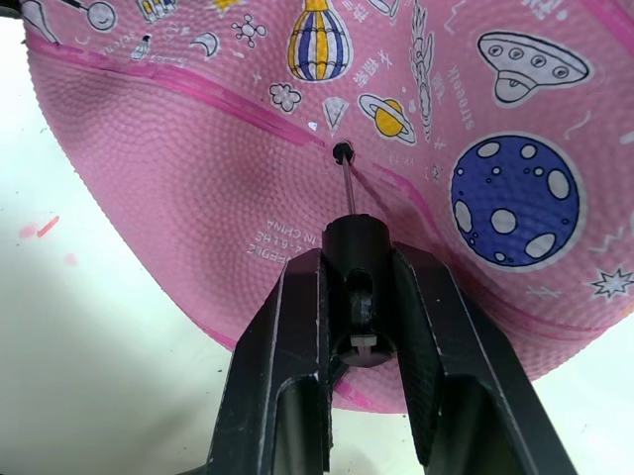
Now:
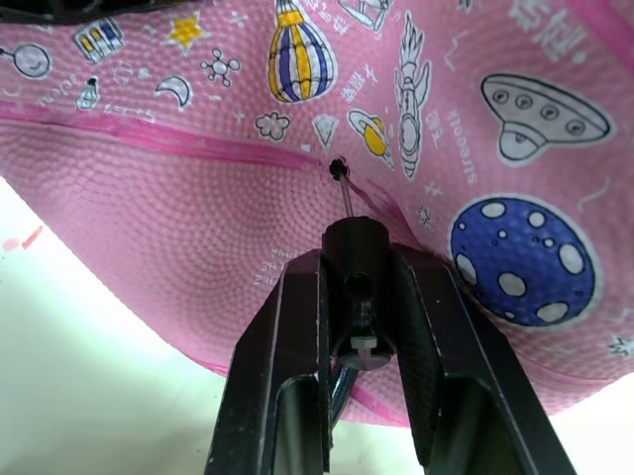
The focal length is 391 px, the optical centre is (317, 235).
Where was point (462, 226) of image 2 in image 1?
moved
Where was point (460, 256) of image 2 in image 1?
moved
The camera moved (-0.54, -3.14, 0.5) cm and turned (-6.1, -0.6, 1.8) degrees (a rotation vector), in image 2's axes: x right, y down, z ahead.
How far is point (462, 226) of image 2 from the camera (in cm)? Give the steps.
In image 1: it moved, so can't triangulate
Estimated depth ≈ 7.2 cm
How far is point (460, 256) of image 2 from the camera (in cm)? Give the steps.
In image 1: it moved, so can't triangulate
Estimated depth ≈ 7.5 cm
